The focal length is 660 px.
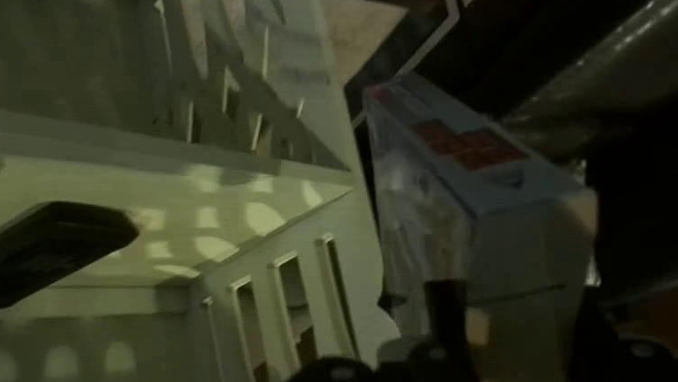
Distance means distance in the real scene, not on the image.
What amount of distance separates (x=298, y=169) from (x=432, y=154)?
0.771 ft

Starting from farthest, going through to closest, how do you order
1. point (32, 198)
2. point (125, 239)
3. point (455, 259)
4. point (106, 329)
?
point (106, 329) → point (125, 239) → point (32, 198) → point (455, 259)

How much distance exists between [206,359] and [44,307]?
13.0cm

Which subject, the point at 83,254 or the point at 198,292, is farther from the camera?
the point at 198,292

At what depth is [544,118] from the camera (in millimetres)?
1302

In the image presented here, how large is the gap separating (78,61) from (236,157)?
11.28 inches

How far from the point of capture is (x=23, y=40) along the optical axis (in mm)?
566

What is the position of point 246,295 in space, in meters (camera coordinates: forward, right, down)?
(0.537, -0.075, 0.085)

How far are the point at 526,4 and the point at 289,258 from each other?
3.042 ft

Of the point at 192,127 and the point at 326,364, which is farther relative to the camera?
the point at 192,127

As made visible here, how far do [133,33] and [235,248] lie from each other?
26.6 cm

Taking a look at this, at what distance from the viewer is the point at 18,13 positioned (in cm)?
57.3

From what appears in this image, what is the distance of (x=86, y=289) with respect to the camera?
0.517 m

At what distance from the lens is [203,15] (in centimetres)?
58.1

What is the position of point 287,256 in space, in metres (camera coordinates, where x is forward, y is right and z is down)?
(0.474, -0.036, 0.047)

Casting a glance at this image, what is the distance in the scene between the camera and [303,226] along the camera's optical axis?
0.465 metres

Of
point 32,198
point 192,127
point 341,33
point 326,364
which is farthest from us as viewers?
point 341,33

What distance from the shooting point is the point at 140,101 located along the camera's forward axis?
0.623 metres

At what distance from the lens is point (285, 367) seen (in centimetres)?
47.2

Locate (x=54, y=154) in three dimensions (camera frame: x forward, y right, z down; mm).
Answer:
(321, -132, -16)

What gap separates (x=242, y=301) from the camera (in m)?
0.537

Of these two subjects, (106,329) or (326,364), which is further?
(106,329)

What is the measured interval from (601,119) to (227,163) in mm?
1160
